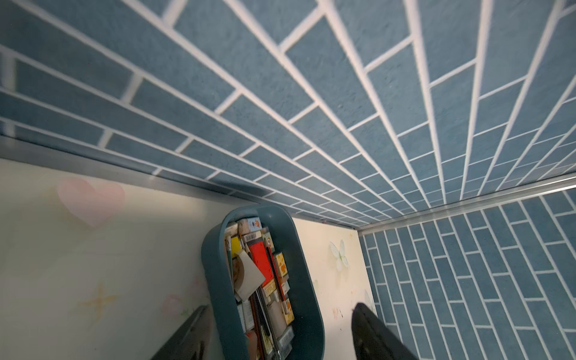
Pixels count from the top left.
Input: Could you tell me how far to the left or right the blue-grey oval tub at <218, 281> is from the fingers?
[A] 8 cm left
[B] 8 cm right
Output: A
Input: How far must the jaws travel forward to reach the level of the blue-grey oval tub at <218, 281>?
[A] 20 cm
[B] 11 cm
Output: B
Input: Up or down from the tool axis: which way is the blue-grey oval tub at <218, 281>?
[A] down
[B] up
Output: A
